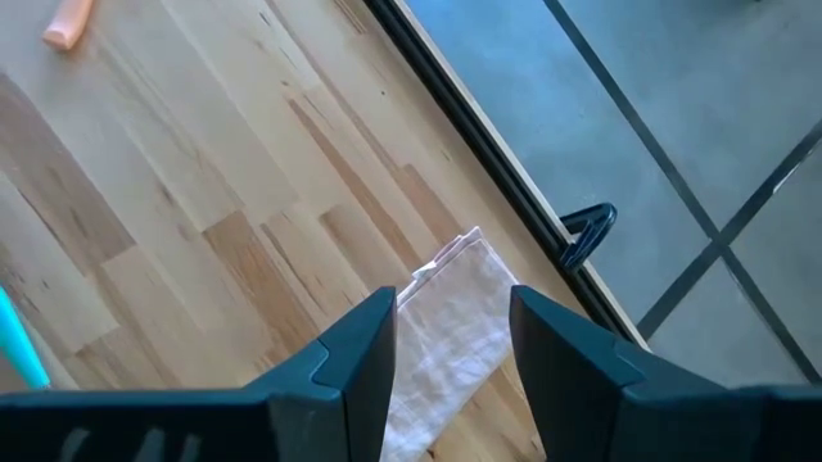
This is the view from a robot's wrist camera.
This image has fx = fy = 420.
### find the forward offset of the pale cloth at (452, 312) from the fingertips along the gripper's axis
It's 26.5 cm.

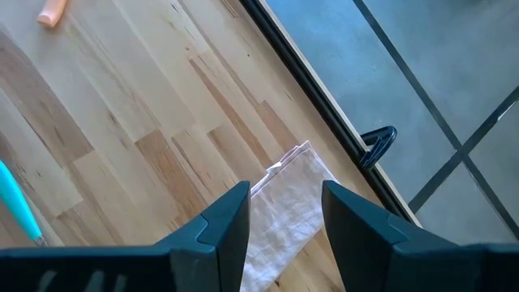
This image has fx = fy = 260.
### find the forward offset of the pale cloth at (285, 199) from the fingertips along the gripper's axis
It's 26.0 cm.

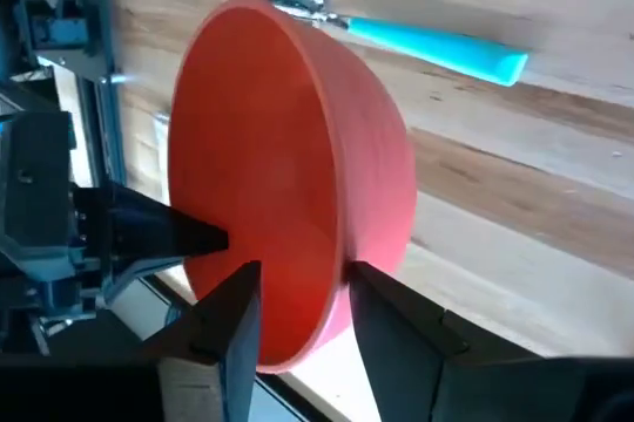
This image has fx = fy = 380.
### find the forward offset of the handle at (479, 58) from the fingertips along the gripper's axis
It's 13.4 cm.

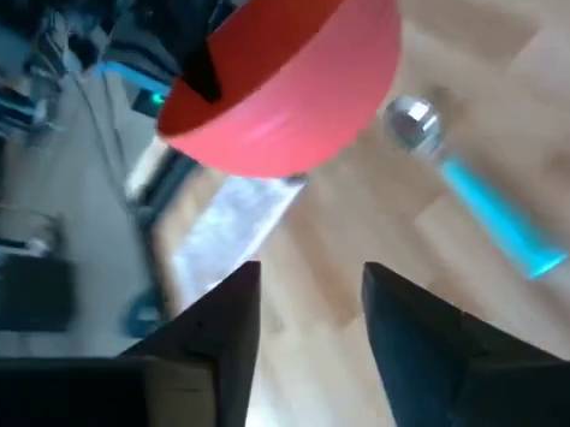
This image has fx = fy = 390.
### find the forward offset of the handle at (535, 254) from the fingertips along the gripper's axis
It's 13.7 cm.

